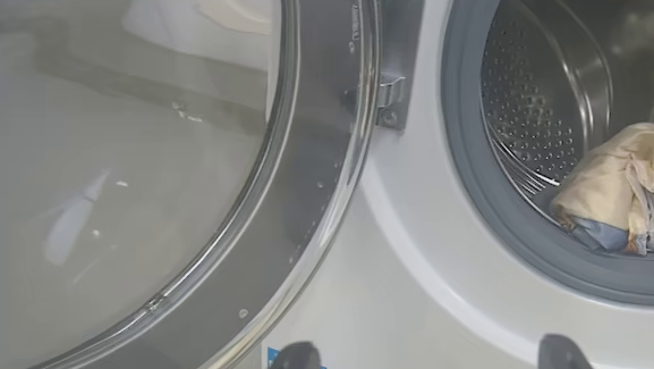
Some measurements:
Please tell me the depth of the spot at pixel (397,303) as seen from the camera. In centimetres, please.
47.6 centimetres

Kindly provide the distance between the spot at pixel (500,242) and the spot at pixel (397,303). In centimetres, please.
10.7 centimetres

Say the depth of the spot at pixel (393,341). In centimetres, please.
49.5 centimetres

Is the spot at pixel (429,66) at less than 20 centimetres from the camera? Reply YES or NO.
NO

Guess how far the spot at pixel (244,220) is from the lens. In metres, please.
0.304 metres

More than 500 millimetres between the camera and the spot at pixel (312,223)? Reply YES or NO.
NO

